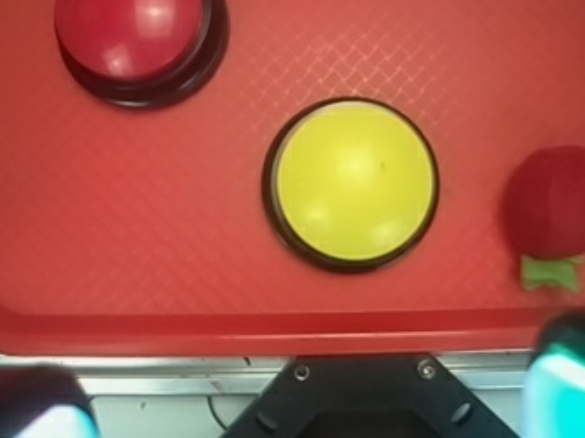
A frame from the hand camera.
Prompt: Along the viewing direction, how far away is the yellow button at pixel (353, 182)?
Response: 0.259 metres

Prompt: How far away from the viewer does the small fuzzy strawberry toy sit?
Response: 0.263 metres

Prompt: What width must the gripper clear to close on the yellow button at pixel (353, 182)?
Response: 0.080 metres

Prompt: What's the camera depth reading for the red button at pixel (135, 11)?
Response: 0.258 metres

